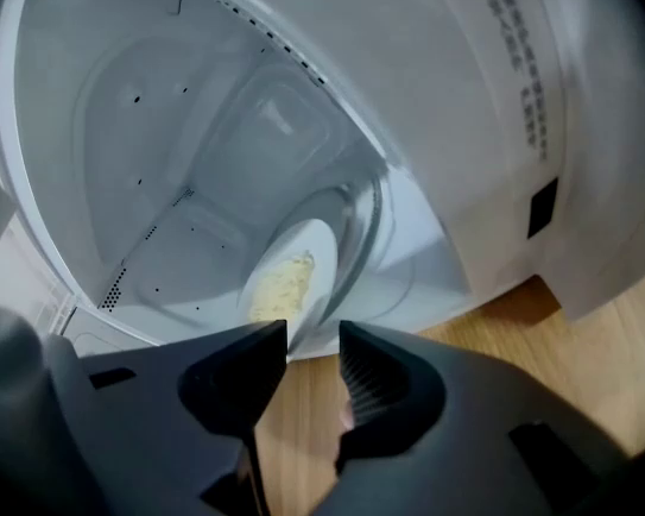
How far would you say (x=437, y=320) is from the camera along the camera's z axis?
113 millimetres

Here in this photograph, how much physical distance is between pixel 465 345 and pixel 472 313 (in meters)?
0.025

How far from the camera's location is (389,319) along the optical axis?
0.434 ft

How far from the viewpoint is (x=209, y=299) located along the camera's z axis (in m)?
0.256

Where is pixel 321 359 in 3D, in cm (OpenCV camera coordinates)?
(-0.1, 12.2, 20.4)

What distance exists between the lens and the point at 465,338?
116 mm

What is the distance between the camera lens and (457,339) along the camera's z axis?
119mm

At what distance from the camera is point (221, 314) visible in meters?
0.256

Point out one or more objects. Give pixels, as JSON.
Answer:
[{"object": "glass turntable", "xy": [372, 234]}]

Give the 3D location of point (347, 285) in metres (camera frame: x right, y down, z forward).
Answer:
(0.022, 0.024, 0.156)

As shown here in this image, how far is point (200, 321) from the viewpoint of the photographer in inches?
9.10

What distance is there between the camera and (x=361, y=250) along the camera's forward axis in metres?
0.157
